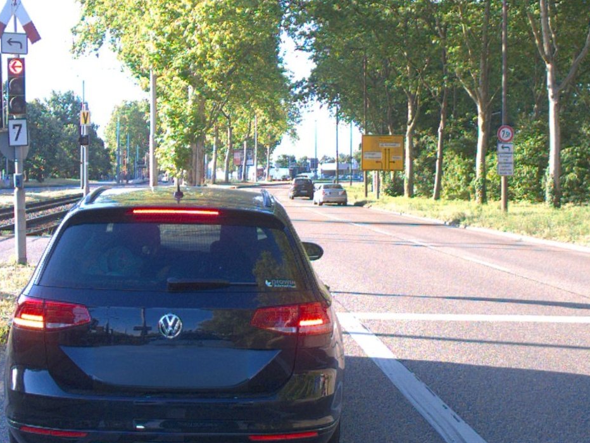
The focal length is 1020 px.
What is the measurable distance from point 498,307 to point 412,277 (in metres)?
3.67

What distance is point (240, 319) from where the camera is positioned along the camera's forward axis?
471cm

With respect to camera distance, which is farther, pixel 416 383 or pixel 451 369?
pixel 451 369

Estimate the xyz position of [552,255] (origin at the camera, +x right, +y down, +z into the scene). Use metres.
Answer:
(5.58, 0.68, 22.73)

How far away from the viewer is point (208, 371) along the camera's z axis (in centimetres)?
472

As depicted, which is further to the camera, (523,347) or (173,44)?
(173,44)

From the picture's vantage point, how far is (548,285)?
51.8 ft

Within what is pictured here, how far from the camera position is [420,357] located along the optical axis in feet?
29.8

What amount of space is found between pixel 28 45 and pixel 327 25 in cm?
5578

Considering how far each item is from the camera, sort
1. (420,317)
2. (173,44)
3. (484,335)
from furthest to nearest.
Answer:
(173,44) → (420,317) → (484,335)

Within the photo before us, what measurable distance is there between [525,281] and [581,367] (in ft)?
25.3

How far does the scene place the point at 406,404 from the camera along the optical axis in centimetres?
730

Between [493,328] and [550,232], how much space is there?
59.3 feet

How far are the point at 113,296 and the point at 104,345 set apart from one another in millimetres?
216

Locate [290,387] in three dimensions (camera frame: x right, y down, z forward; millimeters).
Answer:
(-21, 709, 4633)

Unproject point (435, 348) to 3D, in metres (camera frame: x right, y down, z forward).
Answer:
(1.28, 1.11, 9.59)

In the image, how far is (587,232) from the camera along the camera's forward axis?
27.0 m

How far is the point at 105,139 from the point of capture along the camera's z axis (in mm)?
27808

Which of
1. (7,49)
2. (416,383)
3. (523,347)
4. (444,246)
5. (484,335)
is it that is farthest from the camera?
(444,246)

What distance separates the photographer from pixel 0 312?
10.5 m

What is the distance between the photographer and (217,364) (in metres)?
4.71

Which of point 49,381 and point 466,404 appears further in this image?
point 466,404

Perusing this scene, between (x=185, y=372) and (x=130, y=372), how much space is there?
268mm
